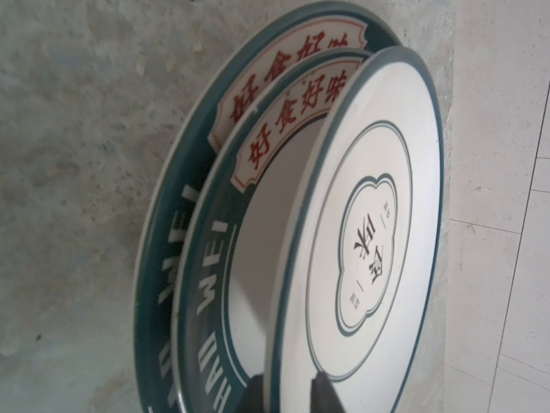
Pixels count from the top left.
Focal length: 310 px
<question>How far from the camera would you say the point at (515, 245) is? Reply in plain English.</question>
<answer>Seen from the camera, the point at (515, 245) lies at a depth of 13.9 in.</answer>
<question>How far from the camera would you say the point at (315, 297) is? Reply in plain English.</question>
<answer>Seen from the camera, the point at (315, 297) lies at a depth of 5.1 in.</answer>
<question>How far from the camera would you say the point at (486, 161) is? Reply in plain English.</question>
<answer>Seen from the camera, the point at (486, 161) lies at a depth of 12.6 in.</answer>
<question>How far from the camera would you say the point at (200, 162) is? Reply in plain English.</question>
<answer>Seen from the camera, the point at (200, 162) lies at a depth of 3.4 in.</answer>
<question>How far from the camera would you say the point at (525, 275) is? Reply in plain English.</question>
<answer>Seen from the camera, the point at (525, 275) lies at a depth of 14.4 in.</answer>
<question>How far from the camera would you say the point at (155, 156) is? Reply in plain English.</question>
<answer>Seen from the camera, the point at (155, 156) lies at a depth of 4.0 in.</answer>
